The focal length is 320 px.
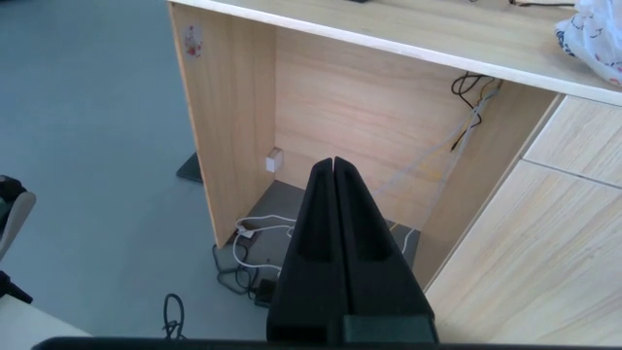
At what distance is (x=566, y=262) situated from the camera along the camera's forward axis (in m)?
0.694

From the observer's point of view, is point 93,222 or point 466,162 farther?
point 93,222

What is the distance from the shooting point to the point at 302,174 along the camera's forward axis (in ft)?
4.855

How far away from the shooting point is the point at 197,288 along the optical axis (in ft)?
3.849

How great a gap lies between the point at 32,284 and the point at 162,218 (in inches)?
18.67

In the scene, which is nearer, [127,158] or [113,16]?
[127,158]

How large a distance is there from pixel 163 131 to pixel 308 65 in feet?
3.341

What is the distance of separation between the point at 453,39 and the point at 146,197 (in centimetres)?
137.1

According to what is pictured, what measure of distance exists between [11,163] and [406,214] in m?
1.880

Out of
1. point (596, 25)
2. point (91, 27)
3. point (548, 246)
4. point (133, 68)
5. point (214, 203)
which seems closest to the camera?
point (596, 25)

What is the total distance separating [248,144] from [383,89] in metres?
0.524

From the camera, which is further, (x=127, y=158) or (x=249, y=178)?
(x=127, y=158)

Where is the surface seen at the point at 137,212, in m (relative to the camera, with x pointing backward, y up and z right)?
(-1.382, -0.135, -0.783)

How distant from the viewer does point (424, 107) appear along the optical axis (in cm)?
108.1

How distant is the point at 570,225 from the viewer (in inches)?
24.99

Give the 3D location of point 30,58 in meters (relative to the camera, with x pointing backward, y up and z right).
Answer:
(-2.189, 0.842, -1.982)

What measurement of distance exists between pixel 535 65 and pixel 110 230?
4.902 ft

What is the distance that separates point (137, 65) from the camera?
218.2 cm

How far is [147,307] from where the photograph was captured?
1.116m

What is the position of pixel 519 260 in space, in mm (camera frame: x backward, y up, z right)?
(-735, -178, 454)

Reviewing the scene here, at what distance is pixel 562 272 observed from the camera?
2.349 feet

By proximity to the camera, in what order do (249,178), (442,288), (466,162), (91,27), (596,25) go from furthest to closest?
(91,27)
(249,178)
(466,162)
(442,288)
(596,25)

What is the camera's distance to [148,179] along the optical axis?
1.511m
